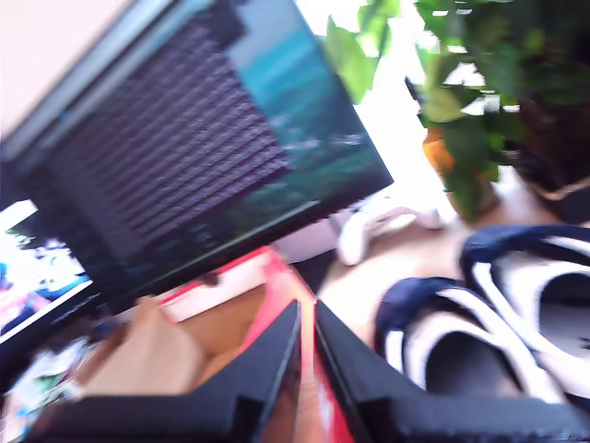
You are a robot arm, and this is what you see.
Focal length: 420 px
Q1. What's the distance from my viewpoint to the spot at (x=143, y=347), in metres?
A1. Roughly 0.541 m

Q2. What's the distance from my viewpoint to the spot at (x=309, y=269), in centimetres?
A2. Roughly 70.5 cm

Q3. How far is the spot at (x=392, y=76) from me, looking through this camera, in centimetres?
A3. Roughly 50.1 cm

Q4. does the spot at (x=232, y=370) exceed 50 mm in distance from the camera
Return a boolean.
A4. True

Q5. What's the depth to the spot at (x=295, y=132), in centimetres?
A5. Roughly 47.6 cm

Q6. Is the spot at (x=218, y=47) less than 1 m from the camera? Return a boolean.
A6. True

